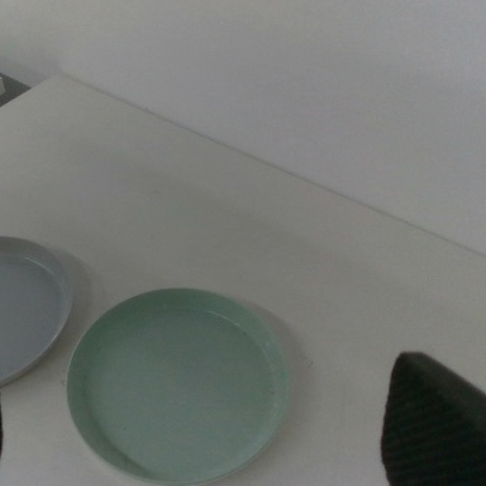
### from the fingertips, is the green bowl near (176,385) under 20 cm away
Nope.

